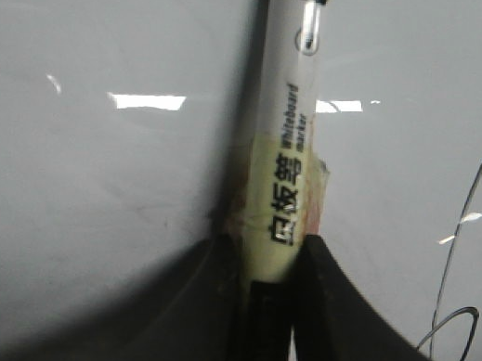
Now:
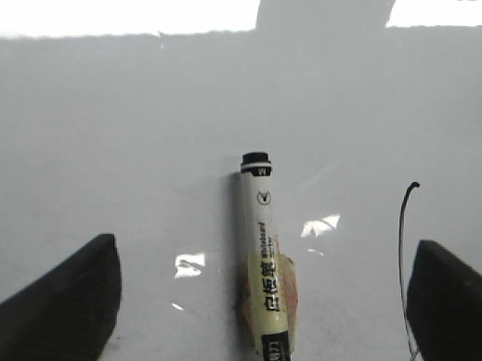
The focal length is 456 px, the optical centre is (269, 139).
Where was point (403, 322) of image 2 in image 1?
[438, 288]
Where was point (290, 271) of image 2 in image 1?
[318, 183]
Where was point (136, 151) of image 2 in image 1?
out of view
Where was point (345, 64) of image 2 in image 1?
out of view
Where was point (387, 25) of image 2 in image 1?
out of view
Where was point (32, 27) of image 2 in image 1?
out of view
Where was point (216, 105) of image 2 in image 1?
out of view
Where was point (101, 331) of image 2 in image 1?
on the gripper
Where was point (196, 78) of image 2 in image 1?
out of view
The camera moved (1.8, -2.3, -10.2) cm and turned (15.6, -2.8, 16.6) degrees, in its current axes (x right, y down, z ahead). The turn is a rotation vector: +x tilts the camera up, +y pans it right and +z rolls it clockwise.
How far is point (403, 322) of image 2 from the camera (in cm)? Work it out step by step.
In image 1: (438, 288)
Lens distortion: small
Corrected for the turn = (438, 288) rotated by (-15.6, 2.8, -16.6) degrees = (547, 376)
Disparity in x = 547 - 403 = 144 px
Pixels from centre = 547 - 269 = 278 px
Depth = (focal length * move right - pixels from centre * move ahead) / disparity = (456 * 1.8 - 278 * (-10.2)) / 144 = (820.8 - (-2835.6)) / 144 = 3656.4 / 144 = 25.4 cm
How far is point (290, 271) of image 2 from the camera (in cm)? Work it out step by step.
In image 1: (318, 183)
Lens distortion: small
Corrected for the turn = (318, 183) rotated by (-15.6, 2.8, -16.6) degrees = (374, 293)
Disparity in x = 374 - 290 = 84 px
Pixels from centre = 374 - 269 = 105 px
Depth = (focal length * move right - pixels from centre * move ahead) / disparity = (456 * 1.8 - 105 * (-10.2)) / 84 = (820.8 - (-1071)) / 84 = 1891.8 / 84 = 22.5 cm
